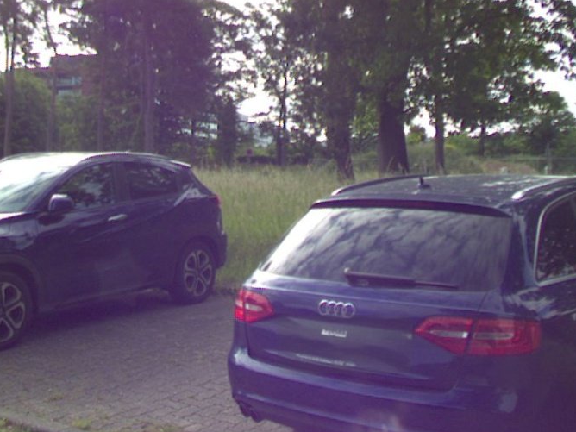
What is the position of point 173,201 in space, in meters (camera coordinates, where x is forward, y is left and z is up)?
(8.70, 1.17, 0.15)

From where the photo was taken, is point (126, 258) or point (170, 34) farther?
point (170, 34)

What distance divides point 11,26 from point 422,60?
43083mm

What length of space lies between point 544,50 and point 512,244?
97.5 ft

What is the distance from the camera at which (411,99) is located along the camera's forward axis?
2880 centimetres

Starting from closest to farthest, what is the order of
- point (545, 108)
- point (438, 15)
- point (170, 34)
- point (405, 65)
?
point (405, 65), point (545, 108), point (438, 15), point (170, 34)

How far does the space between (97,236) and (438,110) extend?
26.8 meters

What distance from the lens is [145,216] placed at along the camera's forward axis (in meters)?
8.26

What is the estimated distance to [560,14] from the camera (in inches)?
1157

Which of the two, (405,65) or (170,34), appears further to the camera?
(170,34)

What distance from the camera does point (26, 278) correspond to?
7076 millimetres

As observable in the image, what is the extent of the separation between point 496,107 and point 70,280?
1093 inches

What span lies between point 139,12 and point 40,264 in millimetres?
55297

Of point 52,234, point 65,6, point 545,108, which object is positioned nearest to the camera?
point 52,234

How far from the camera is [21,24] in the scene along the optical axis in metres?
64.4

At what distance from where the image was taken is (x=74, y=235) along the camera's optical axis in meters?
7.43

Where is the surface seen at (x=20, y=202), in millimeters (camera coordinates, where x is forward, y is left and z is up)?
(8651, 2772, 132)

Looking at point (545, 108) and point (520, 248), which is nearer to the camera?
point (520, 248)

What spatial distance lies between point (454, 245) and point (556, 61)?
28.2 m

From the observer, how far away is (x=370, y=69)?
87.2 feet

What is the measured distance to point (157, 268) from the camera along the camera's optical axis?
8.46 m

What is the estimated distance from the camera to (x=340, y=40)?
25430mm

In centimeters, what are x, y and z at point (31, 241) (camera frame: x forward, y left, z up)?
(704, 215, -21)
